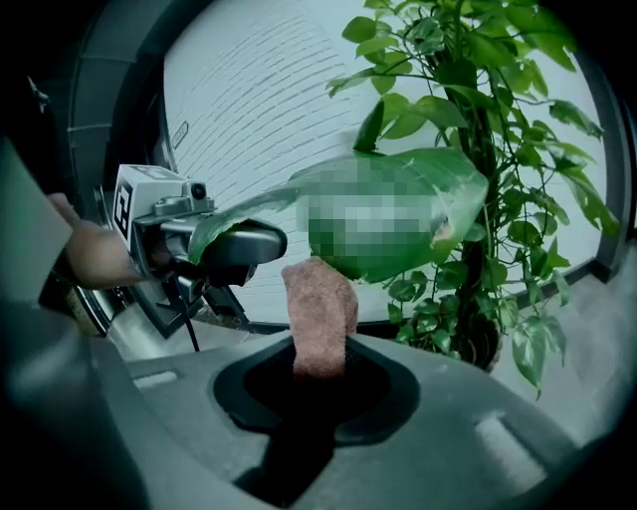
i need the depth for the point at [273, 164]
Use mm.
Approximately 664 mm

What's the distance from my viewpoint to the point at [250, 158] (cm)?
Approximately 67.5 cm

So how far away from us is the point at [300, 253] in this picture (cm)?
Approximately 84.4 cm

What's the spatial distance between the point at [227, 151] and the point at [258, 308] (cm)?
Approximately 116.3 cm

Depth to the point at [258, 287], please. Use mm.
Approximately 1078 mm

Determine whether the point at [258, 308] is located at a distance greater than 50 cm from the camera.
Yes

